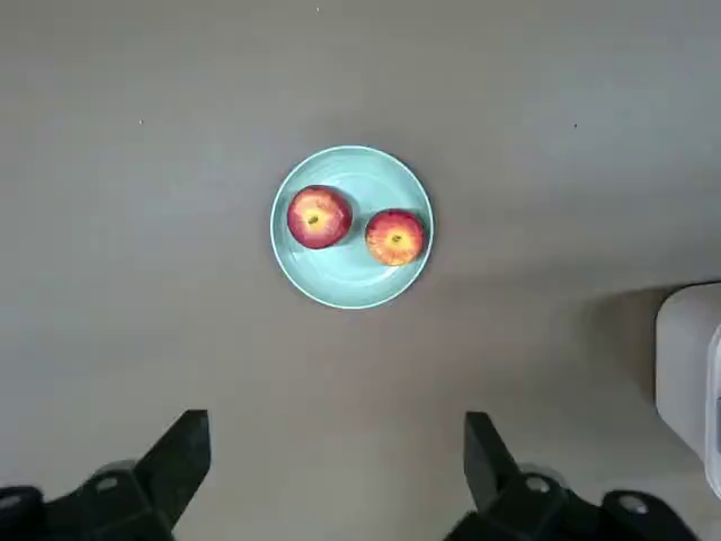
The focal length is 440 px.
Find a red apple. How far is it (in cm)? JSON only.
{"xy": [319, 214], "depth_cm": 48.9}
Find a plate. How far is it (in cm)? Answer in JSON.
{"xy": [339, 276], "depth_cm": 56.4}
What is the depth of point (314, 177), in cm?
53.9
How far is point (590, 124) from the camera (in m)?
0.523
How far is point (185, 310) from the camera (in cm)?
59.1
